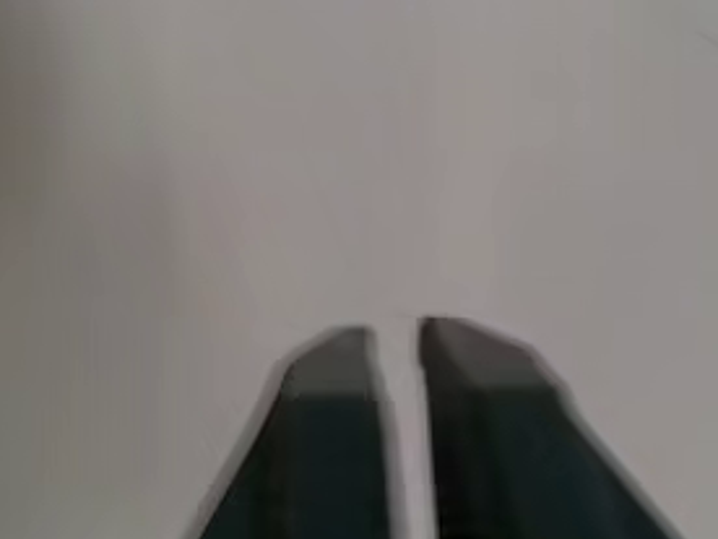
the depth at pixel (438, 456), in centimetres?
about 7.8 centimetres
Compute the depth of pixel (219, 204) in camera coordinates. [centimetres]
about 19.7 centimetres
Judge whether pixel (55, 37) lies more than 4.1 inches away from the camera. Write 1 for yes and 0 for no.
1
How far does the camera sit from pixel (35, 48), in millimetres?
about 204 millimetres
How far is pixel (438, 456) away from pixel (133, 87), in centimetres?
about 14.8 centimetres
